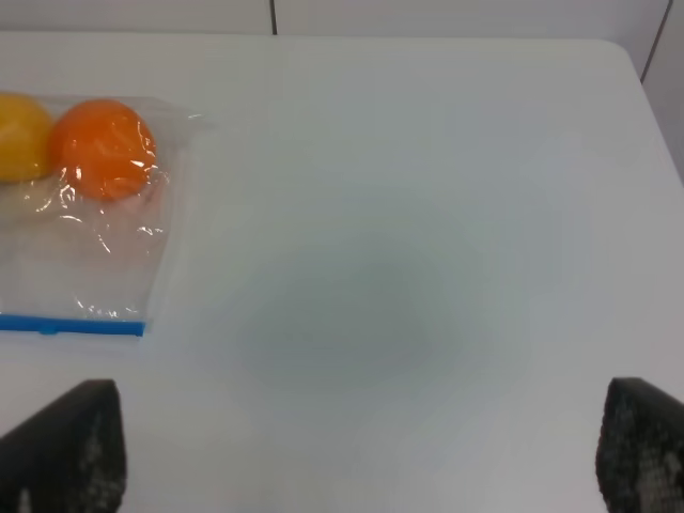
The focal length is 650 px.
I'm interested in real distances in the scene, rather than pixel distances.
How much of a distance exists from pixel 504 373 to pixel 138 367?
23.9 cm

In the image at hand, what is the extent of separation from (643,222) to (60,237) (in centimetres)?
44.7

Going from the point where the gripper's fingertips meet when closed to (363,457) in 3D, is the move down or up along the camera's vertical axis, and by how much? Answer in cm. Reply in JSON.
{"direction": "down", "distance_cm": 9.0}

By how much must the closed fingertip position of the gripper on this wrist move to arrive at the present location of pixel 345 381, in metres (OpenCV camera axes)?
(-0.002, 0.050, 0.300)

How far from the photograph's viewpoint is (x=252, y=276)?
0.475m

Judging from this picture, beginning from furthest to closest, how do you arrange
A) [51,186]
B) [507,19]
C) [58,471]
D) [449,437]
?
[507,19] → [51,186] → [449,437] → [58,471]

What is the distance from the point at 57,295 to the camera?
46.7 centimetres

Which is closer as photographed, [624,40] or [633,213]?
[633,213]

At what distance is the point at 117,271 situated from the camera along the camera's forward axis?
18.88 inches

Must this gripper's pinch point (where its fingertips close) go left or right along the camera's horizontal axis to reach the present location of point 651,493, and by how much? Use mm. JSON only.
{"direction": "right", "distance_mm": 45}

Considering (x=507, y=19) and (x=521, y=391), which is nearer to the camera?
(x=521, y=391)

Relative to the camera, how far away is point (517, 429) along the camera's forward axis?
0.399m

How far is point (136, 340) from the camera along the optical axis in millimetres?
443

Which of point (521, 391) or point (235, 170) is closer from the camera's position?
point (521, 391)

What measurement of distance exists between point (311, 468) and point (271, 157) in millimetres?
274

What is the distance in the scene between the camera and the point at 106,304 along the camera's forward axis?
462 mm

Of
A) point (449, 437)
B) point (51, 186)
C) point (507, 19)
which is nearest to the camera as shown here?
point (449, 437)

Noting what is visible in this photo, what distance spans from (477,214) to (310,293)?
15.1cm

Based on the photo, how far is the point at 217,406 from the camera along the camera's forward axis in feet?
1.344

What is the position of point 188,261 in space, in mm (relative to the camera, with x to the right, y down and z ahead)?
(-116, 3, 485)

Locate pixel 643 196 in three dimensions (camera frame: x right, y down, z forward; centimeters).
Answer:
(24.0, -4.9, 52.8)

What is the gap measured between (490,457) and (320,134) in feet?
1.034

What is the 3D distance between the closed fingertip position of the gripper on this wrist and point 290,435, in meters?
0.290

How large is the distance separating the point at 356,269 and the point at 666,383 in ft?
0.712

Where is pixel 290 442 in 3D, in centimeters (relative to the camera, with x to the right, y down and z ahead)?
(-3.3, 11.2, 39.4)

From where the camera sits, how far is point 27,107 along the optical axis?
1.628 ft

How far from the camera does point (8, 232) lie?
19.60 inches
